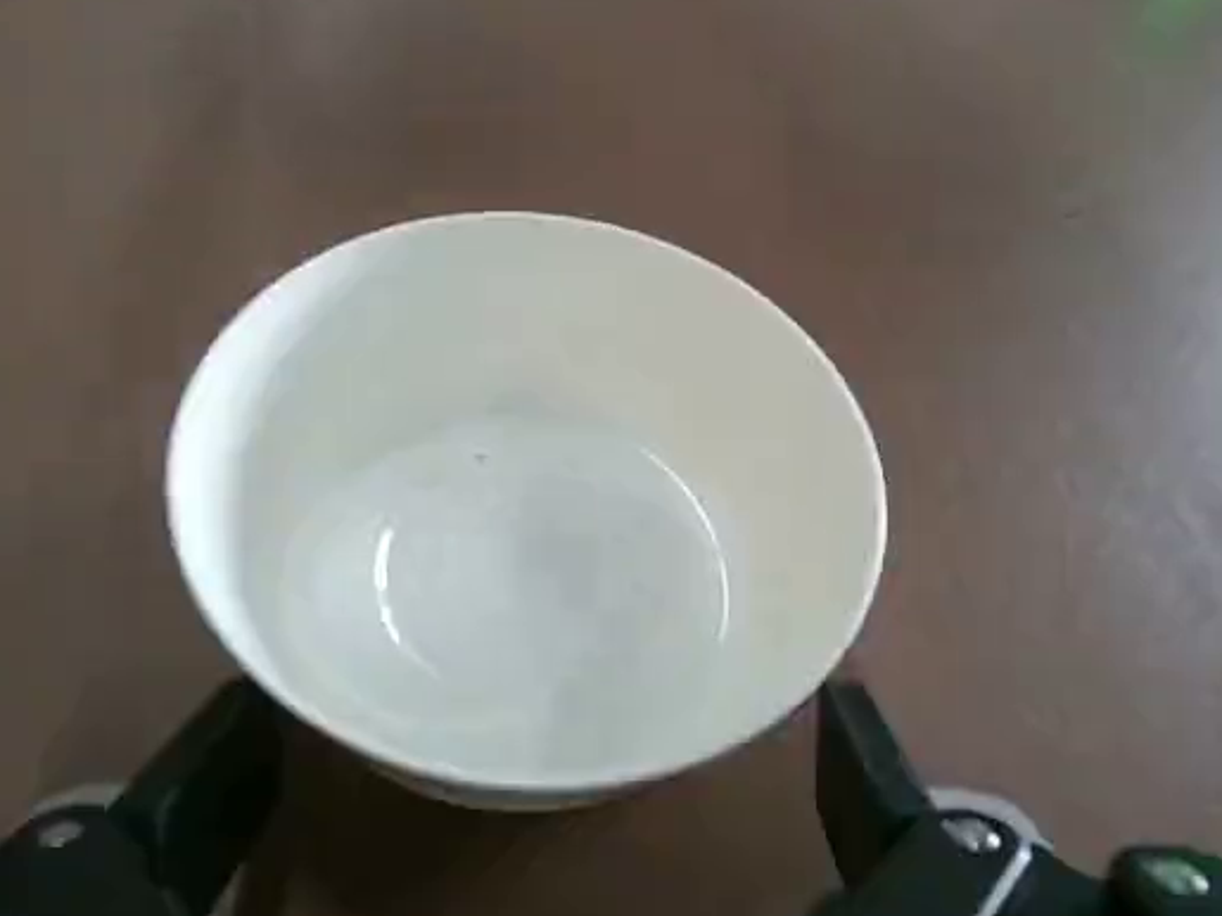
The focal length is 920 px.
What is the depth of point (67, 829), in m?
0.096
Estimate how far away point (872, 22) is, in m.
0.383
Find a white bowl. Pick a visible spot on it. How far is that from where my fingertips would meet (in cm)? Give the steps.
Where the fingertips would meet: at (553, 694), depth: about 15.6 cm
White bowl: at (527, 494), depth: about 19.9 cm
Ahead = object depth - fingertip depth = 19.9 - 15.6 = 4.3 cm
Right of the fingertips: about -0.8 cm
Down from the fingertips: about -2.9 cm
Distance = sqrt(ahead^2 + right^2 + down^2) = sqrt(4.3^2 + (-0.8)^2 + (-2.9)^2) = 5.2 cm
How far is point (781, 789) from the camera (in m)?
0.168
